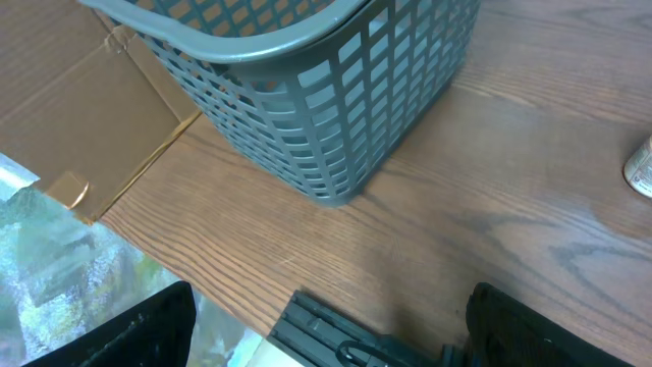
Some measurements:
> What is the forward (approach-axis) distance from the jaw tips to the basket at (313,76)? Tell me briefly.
The approach depth from the fingertips to the basket at (313,76) is about 173 mm.
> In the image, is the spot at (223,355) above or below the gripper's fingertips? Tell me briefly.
The spot at (223,355) appears below the gripper's fingertips in the image.
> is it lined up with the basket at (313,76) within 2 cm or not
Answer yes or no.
No
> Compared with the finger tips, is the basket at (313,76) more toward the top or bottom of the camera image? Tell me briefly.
The basket at (313,76) is nearer the top of the camera image than the finger tips.
